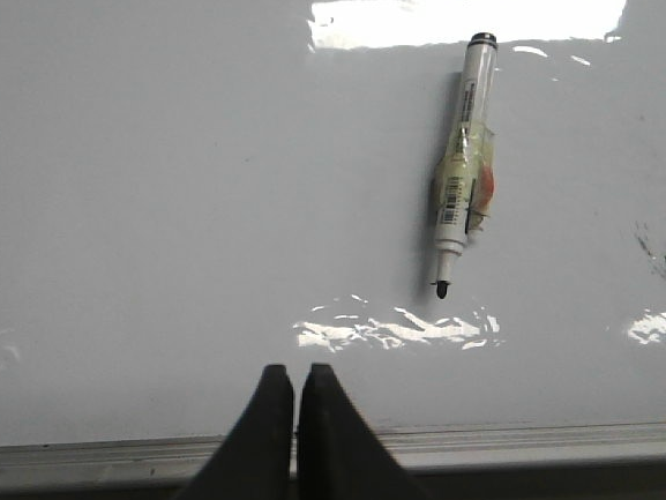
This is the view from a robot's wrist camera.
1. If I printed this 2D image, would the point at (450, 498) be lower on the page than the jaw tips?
Yes
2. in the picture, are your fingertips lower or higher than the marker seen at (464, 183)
Lower
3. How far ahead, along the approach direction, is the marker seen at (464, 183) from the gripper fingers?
Approximately 6.4 in
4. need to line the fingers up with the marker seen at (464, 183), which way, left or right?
Right
